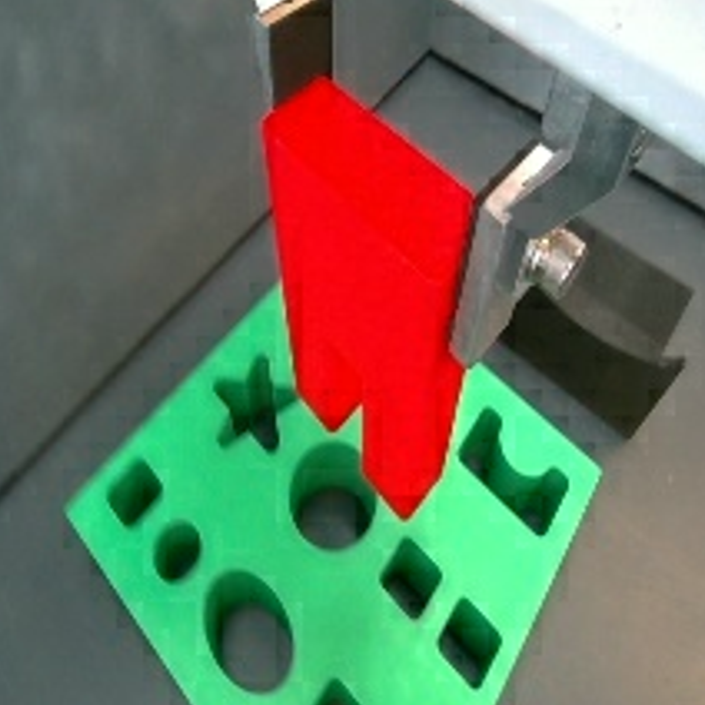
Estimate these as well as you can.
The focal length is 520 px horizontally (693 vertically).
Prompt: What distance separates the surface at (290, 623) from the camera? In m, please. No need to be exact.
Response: 0.28

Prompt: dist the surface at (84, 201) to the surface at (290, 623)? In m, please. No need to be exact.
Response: 0.27

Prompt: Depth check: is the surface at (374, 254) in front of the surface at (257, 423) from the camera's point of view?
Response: Yes.

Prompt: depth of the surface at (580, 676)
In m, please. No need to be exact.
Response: 0.32

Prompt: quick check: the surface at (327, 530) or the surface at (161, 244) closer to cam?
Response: surface at (327, 530)

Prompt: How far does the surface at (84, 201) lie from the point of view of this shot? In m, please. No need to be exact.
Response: 0.38

